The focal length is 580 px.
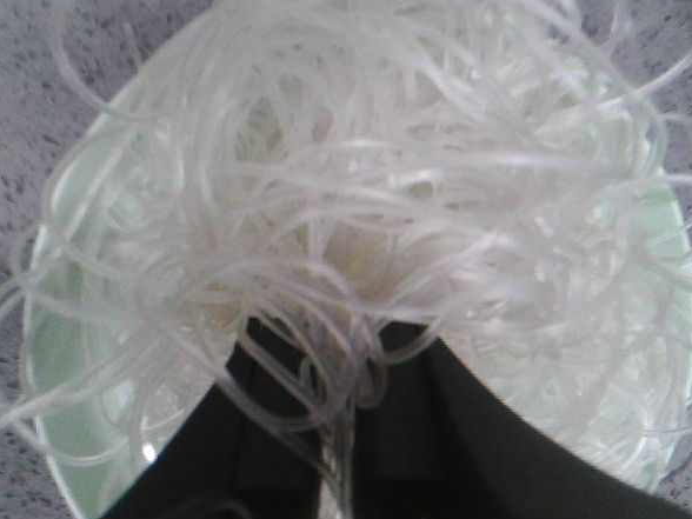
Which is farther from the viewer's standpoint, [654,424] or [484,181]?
[654,424]

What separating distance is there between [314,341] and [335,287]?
12mm

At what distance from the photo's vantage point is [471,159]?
0.452 feet

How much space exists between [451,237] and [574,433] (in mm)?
71

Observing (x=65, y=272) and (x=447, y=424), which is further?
(x=65, y=272)

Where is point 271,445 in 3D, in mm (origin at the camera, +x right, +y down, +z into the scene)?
(-10, 25, 80)

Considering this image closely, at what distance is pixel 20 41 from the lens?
0.530 ft

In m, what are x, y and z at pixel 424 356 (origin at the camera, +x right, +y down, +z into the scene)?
(0.013, 0.017, 0.101)

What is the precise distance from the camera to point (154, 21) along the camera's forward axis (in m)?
0.166

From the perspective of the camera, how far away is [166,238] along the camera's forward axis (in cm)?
14.5

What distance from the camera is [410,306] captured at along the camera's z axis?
0.115 m

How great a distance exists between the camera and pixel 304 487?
0.073 metres

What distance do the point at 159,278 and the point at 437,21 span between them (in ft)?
0.318

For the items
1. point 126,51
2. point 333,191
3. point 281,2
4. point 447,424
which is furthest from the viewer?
point 126,51

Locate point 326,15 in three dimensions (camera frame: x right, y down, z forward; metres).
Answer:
(-0.005, -0.060, 0.139)

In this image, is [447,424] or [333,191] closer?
[447,424]

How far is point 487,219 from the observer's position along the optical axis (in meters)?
0.132

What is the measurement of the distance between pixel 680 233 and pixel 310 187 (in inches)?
4.41

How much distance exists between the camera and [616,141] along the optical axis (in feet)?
0.550

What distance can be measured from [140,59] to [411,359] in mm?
122

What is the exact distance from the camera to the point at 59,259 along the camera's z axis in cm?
14.7

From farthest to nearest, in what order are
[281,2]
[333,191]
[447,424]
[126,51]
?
[126,51] → [281,2] → [333,191] → [447,424]
